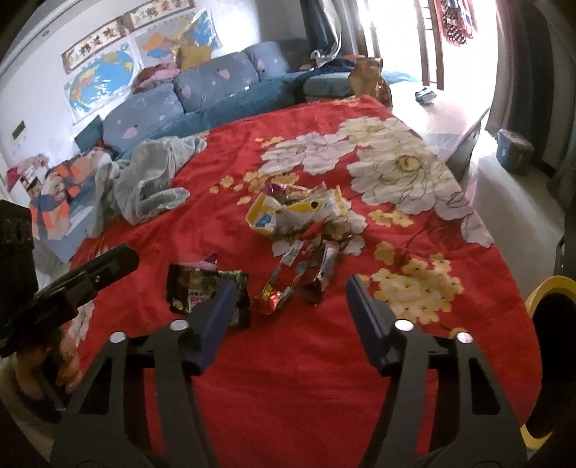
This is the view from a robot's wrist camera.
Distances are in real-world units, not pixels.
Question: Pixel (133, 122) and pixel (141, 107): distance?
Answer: 0.19 m.

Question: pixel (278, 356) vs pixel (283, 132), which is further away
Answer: Pixel (283, 132).

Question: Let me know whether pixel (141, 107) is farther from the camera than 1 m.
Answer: Yes.

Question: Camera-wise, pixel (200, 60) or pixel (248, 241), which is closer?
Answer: Pixel (248, 241).

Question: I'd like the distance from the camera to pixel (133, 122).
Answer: 1.77 m.

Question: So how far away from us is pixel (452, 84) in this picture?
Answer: 1.46 m.

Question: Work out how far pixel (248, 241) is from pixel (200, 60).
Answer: 2.88 m.

